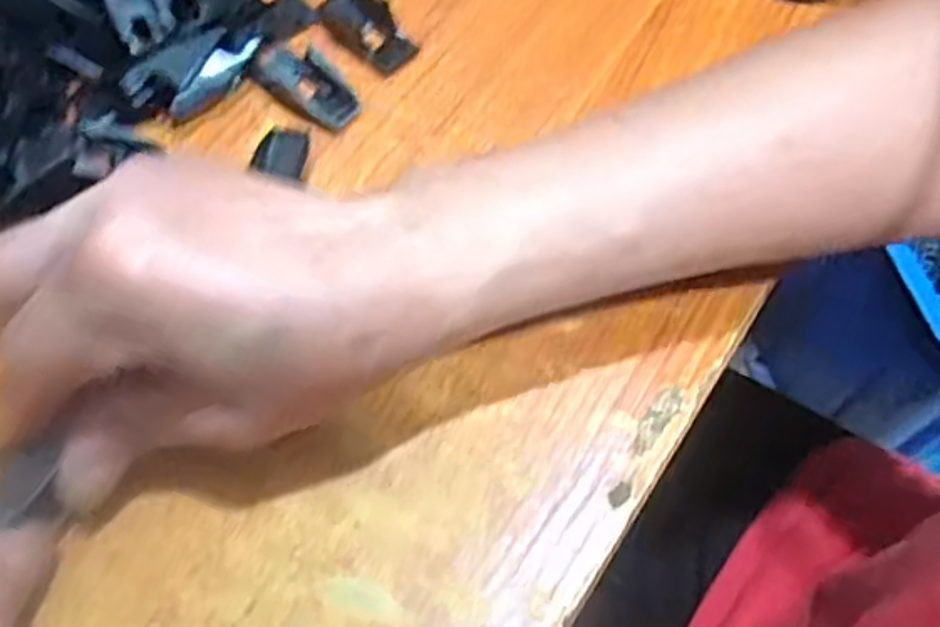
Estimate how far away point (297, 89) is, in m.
0.340
